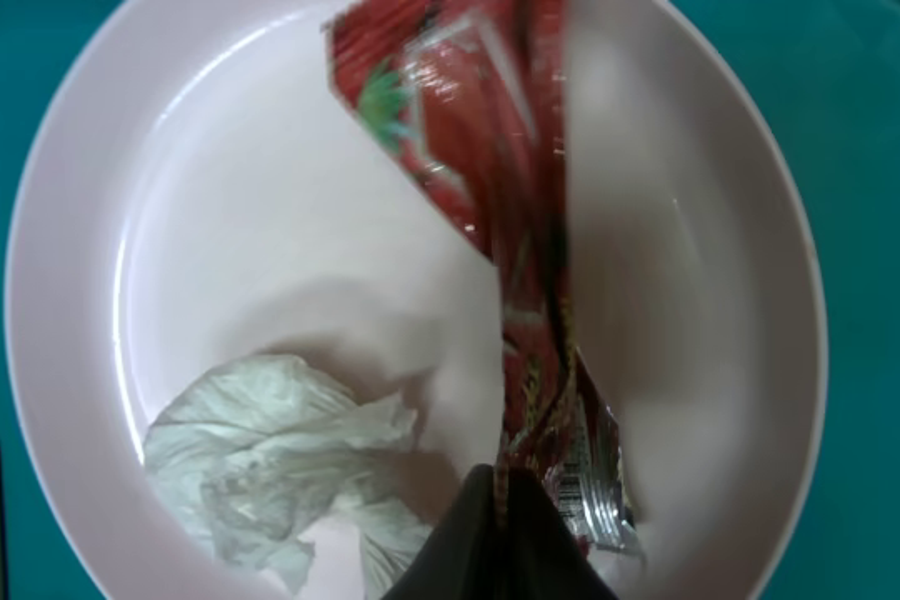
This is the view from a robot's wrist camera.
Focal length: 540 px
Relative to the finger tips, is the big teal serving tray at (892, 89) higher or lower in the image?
higher
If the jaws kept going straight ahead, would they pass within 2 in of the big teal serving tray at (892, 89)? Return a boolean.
false
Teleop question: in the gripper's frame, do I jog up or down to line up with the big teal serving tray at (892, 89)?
up
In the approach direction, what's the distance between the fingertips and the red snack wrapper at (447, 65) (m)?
0.048 m
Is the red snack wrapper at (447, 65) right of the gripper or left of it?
left
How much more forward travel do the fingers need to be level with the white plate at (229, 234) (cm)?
5.4 cm
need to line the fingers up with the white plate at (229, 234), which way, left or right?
left
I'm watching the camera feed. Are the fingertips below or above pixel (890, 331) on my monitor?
below
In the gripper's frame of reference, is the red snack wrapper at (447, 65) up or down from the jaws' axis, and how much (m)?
0.068 m up
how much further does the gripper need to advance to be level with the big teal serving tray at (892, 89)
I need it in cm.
4.5 cm
